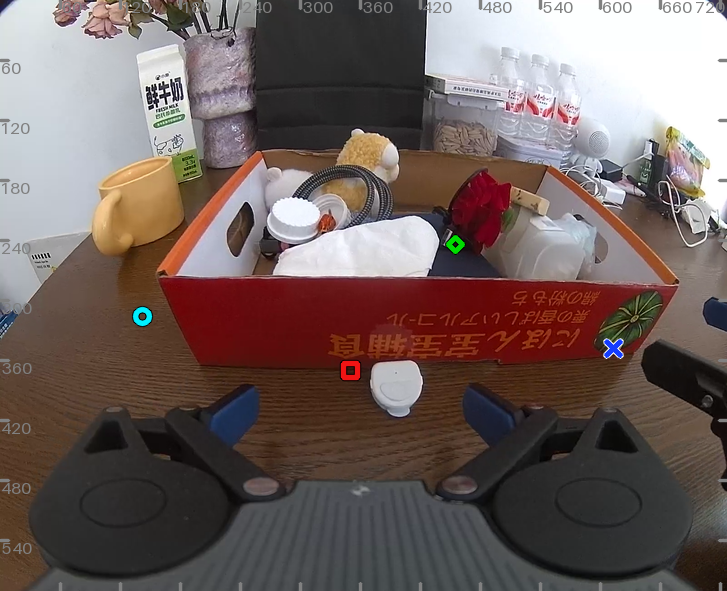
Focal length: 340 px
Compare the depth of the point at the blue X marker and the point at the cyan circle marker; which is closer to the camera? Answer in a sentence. The closer one is the point at the blue X marker.
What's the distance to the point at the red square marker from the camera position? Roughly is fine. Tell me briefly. Estimated at 20 centimetres.
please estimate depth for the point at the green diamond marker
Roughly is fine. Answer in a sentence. Its depth is about 24 centimetres.
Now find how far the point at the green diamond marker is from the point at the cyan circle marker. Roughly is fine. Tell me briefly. Estimated: 25 centimetres.
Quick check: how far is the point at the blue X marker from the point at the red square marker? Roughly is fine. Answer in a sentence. It comes to 19 centimetres.
